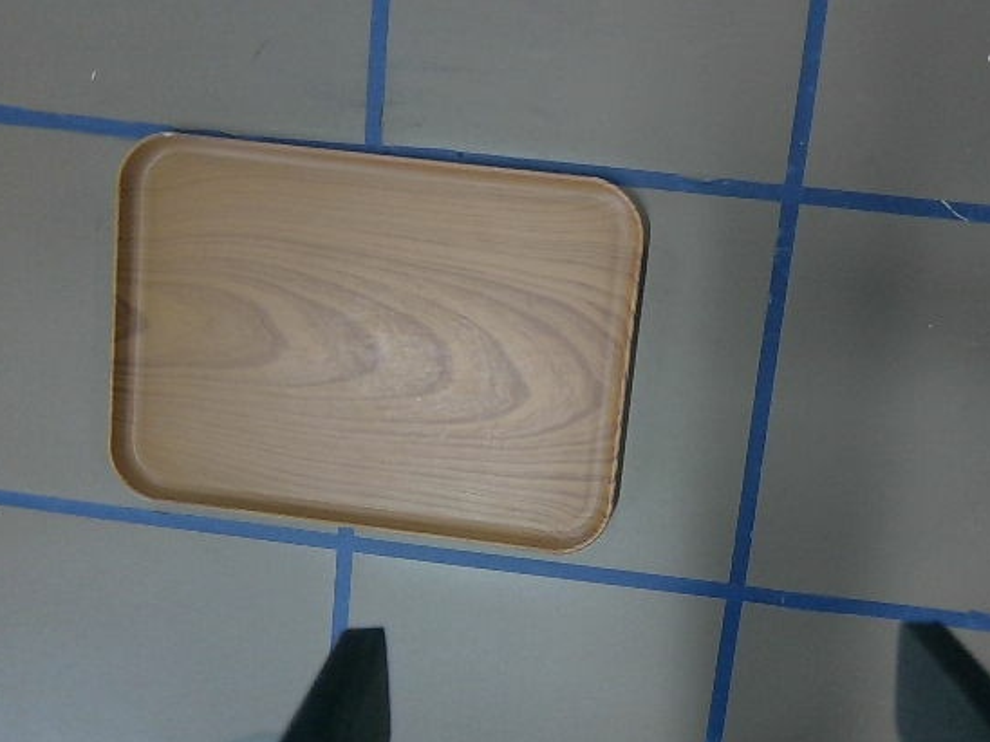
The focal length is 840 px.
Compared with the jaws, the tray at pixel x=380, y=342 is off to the left.
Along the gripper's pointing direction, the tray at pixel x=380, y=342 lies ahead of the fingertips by 34.8 cm.
